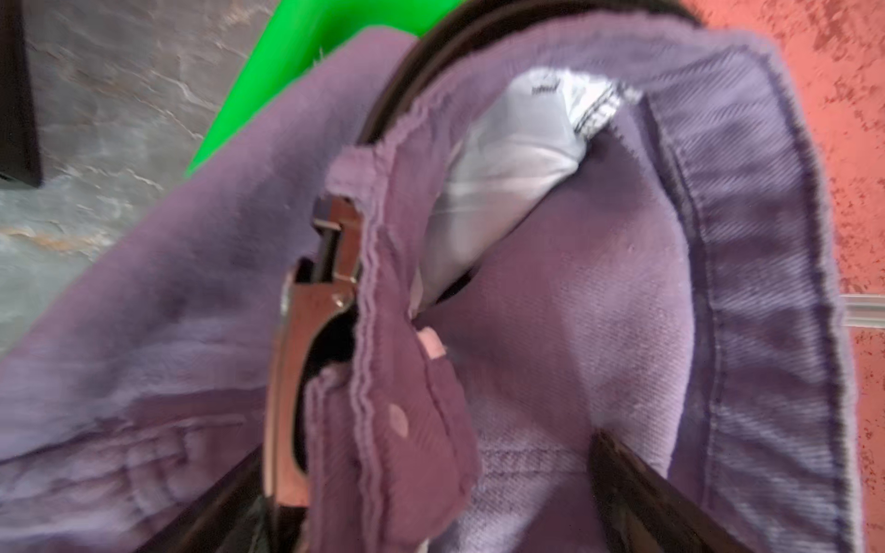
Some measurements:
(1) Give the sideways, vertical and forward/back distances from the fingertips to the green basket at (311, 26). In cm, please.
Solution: 6 cm to the left, then 12 cm up, then 11 cm forward
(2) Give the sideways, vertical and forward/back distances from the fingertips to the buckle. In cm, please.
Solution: 3 cm to the left, then 5 cm up, then 1 cm back
